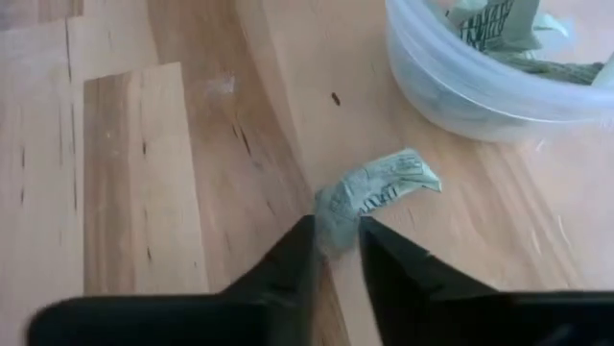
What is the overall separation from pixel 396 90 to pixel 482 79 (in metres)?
0.059

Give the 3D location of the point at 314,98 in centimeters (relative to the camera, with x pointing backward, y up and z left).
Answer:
(-13.6, 3.3, -0.1)

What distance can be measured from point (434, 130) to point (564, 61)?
73 millimetres

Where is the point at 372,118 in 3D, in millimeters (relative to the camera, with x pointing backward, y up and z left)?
(-132, 23, -26)

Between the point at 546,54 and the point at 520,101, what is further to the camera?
the point at 546,54

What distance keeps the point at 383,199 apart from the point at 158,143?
9.4cm

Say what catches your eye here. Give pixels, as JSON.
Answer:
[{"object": "clear cup", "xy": [484, 72]}]

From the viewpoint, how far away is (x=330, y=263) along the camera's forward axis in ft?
0.370

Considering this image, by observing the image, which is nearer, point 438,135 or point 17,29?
point 438,135

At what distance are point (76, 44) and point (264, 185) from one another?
0.388 feet

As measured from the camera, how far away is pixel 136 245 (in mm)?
116

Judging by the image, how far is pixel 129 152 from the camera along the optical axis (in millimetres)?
128

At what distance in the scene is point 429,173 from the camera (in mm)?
120

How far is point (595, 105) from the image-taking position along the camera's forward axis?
0.077 m

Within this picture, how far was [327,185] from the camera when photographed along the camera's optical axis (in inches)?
4.82

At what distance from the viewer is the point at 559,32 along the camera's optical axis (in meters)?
0.145

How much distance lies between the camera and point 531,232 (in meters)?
0.116

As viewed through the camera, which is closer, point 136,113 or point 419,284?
point 419,284
